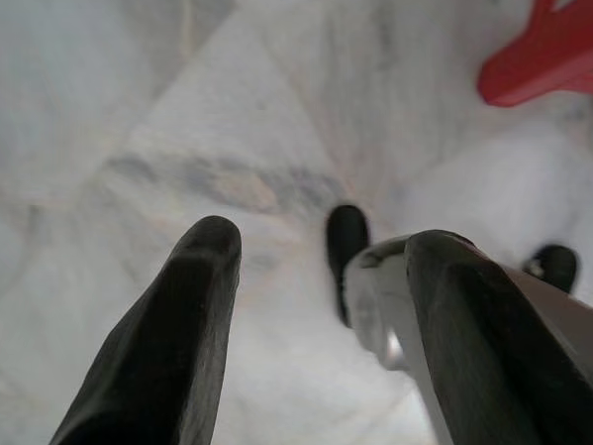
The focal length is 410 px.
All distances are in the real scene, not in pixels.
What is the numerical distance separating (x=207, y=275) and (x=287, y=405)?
25.51 inches

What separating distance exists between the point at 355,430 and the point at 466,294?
66.3 cm

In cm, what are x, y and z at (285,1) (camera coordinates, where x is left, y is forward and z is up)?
(1.6, 60.1, 33.1)

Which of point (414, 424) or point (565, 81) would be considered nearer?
point (565, 81)

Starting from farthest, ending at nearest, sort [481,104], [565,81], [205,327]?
1. [481,104]
2. [565,81]
3. [205,327]

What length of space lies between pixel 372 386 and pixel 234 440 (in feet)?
0.80

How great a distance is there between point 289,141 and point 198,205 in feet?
0.57

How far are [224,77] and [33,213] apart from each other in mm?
388

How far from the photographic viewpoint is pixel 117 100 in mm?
632

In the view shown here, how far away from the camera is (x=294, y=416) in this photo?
2.143 feet

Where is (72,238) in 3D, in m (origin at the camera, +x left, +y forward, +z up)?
(0.368, 0.661, -0.026)

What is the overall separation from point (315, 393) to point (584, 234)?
1.573ft

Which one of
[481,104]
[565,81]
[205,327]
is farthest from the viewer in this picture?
[481,104]

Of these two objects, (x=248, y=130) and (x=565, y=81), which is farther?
(x=248, y=130)

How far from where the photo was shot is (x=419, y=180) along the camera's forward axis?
61.4 centimetres

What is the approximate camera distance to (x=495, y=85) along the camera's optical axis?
57.3cm

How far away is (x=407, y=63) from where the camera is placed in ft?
1.97

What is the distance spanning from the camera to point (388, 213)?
2.034 feet

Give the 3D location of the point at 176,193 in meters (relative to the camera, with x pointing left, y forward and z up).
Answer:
(0.189, 0.638, 0.046)

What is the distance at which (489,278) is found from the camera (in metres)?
0.07

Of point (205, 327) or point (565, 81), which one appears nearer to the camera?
point (205, 327)

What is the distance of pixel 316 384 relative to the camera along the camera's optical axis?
64.7 centimetres

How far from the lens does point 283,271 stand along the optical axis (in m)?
0.64
